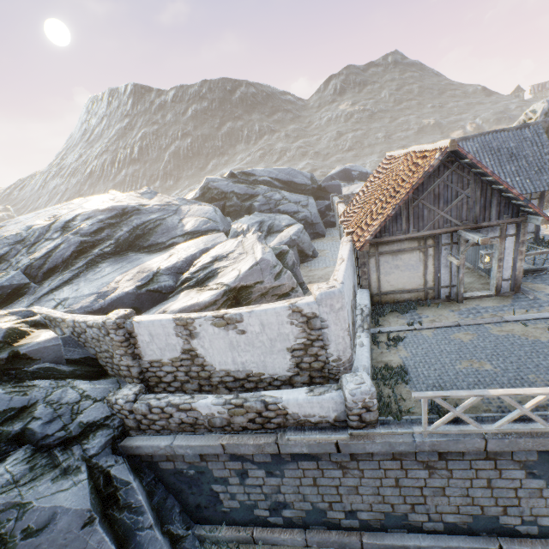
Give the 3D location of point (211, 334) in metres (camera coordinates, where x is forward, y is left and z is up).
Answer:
(7.42, 1.70, -1.61)

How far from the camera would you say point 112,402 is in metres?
7.57

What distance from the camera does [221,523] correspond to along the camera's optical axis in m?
7.84

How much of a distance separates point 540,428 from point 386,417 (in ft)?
9.72

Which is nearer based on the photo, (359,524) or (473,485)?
(473,485)

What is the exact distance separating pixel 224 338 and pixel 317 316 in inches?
102

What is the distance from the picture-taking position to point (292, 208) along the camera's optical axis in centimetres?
2539

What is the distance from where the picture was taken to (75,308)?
11.2 m

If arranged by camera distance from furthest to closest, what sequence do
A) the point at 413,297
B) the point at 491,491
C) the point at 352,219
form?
the point at 352,219
the point at 413,297
the point at 491,491

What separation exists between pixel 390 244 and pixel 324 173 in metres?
50.8

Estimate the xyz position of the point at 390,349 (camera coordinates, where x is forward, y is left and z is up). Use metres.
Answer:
(9.11, -3.86, -2.49)

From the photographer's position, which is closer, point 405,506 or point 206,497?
point 405,506

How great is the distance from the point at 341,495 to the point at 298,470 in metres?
1.24

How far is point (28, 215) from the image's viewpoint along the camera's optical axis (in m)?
19.4

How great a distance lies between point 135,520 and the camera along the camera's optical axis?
270 inches

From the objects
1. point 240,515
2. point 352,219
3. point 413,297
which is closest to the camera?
point 240,515

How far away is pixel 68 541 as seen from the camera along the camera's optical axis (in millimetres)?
5895

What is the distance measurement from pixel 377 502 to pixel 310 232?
20.5 metres

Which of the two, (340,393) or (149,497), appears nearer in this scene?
(340,393)

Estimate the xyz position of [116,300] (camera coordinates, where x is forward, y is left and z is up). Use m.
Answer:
(11.41, 6.58, -1.09)

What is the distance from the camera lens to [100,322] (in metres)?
7.71

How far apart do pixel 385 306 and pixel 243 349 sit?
6.61 meters

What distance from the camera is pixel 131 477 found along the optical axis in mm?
7176
